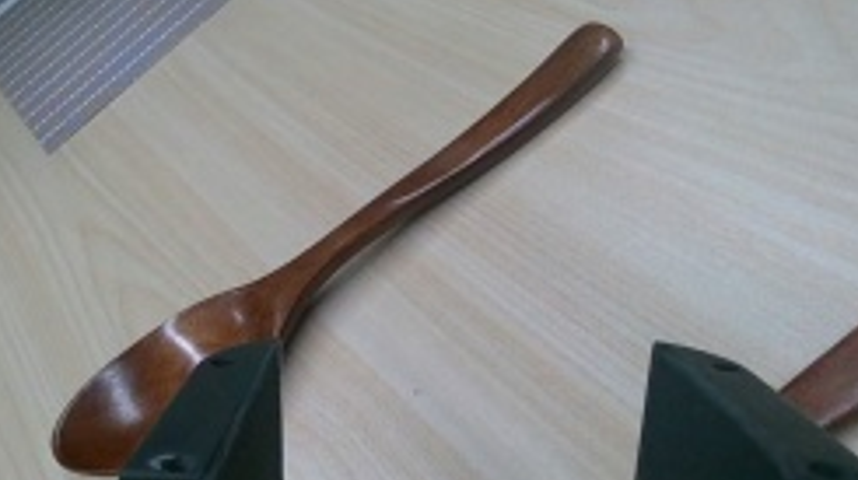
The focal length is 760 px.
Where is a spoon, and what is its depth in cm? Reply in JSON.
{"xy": [250, 313], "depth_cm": 19.8}
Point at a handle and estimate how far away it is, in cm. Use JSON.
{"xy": [586, 50], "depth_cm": 20.6}
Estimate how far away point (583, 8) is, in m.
0.225
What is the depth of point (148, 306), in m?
0.234
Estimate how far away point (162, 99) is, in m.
0.294
